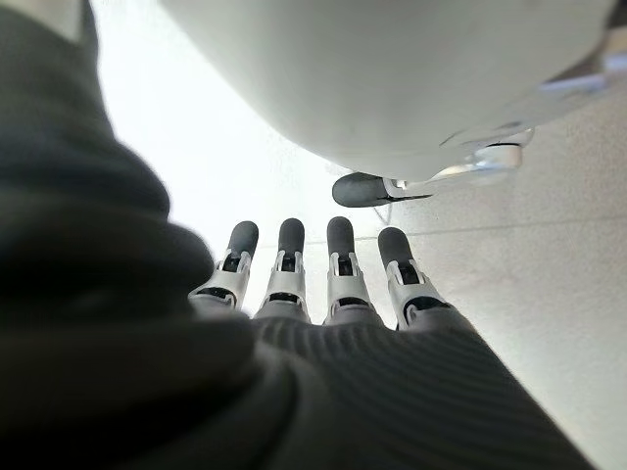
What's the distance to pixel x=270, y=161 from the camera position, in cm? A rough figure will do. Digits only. 58
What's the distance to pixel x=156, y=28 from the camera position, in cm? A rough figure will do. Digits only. 57
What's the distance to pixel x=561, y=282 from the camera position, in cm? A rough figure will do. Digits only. 46
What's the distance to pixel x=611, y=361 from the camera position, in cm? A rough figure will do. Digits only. 45
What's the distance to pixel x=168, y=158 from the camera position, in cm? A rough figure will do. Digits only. 62
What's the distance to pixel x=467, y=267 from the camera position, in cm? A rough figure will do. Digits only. 49
